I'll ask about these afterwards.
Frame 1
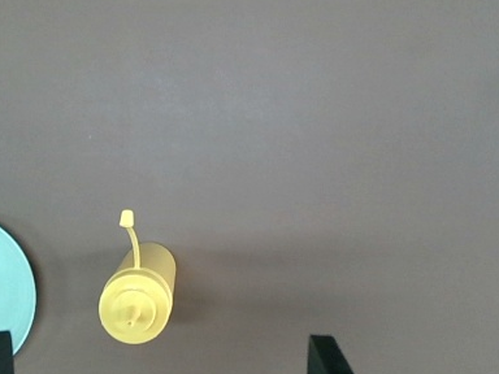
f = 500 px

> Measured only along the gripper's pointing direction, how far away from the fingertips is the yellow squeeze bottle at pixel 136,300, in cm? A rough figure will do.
25
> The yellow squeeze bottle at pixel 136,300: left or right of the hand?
left
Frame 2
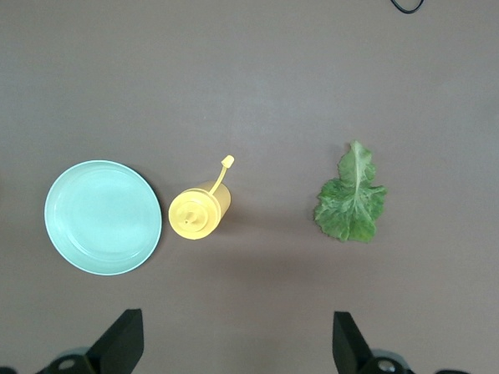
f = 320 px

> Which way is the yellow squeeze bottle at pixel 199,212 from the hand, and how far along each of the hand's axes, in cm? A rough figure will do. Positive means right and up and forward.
[-6, 2, 24]
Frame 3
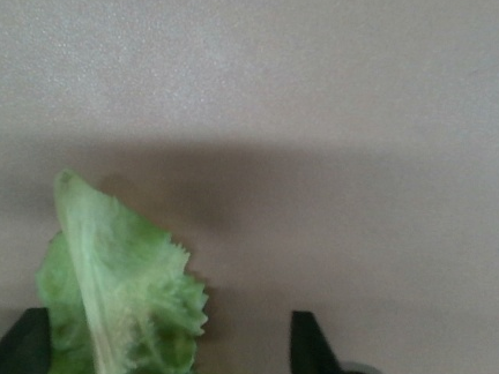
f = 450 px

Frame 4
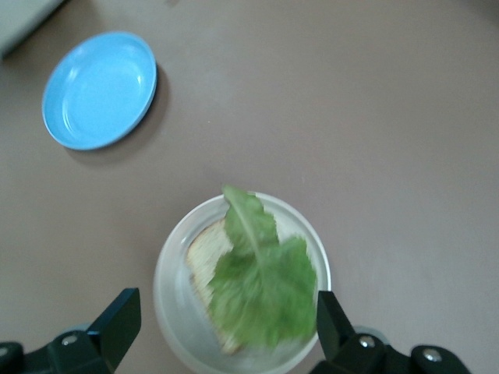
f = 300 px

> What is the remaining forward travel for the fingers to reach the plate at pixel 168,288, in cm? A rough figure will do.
18
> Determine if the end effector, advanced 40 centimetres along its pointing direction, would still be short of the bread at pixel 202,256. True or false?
False
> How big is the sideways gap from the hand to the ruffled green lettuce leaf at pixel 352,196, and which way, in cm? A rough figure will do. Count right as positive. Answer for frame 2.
17
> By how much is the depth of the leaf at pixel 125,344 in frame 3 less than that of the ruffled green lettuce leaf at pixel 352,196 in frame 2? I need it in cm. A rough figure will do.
40
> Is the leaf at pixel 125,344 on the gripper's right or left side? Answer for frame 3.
left
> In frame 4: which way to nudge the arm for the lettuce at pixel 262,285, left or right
right
